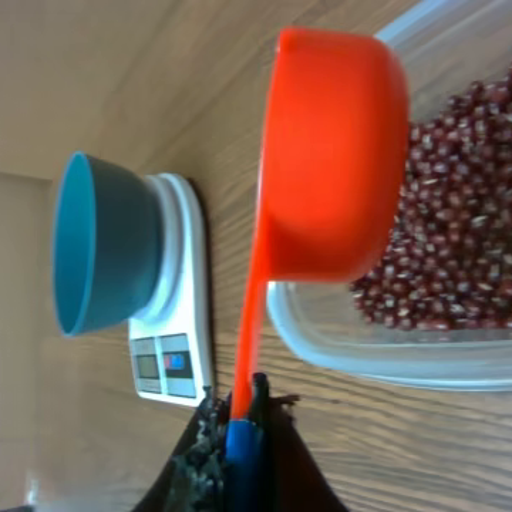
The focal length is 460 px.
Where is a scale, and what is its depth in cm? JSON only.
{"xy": [167, 327], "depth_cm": 42.7}
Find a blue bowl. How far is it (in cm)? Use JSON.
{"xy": [107, 236], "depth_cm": 35.6}
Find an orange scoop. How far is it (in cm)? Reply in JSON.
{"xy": [337, 108], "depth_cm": 8.9}
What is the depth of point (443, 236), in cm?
18.8
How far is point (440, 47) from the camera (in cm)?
16.0
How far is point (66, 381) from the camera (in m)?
0.833
